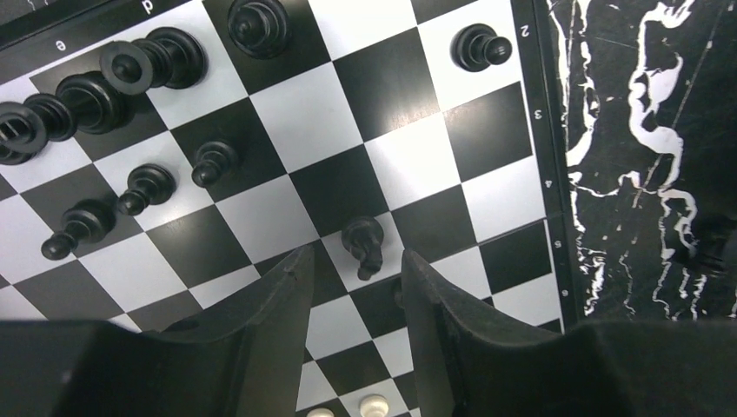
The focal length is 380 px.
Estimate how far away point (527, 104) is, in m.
0.14
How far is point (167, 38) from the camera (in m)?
0.12
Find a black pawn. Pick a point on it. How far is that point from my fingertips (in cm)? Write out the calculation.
Where the fingertips would meet: pixel (356, 257), depth ≈ 14.9 cm
Black pawn: pixel (361, 236), depth ≈ 15.3 cm
Ahead = object depth − fingertip depth = 15.3 − 14.9 = 0.4 cm
Right of the fingertips ≈ 0.2 cm
Down from the fingertips ≈ -0.8 cm
Straight-line distance = √(ahead² + right² + down²) = √(0.4² + 0.2² + (-0.8)²) = 0.9 cm
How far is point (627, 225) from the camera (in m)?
0.20
